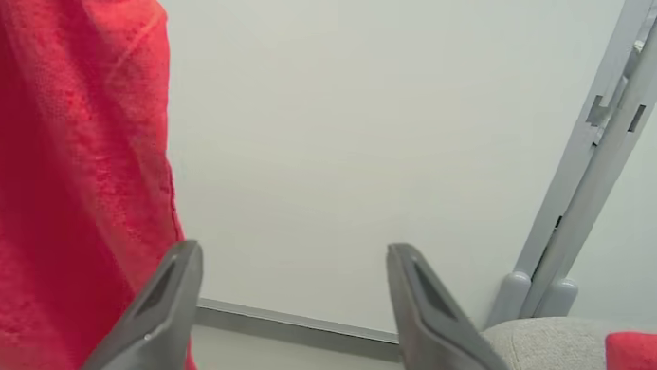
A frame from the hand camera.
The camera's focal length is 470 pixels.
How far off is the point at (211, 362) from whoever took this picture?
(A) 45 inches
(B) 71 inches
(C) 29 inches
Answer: C
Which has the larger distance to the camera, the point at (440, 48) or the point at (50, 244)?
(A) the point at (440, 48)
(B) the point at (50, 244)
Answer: A
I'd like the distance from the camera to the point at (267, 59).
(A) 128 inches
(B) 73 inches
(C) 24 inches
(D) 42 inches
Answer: C
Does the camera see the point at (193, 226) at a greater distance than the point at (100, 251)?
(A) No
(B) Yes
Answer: B
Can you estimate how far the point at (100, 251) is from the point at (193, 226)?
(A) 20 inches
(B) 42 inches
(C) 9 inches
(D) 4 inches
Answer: A
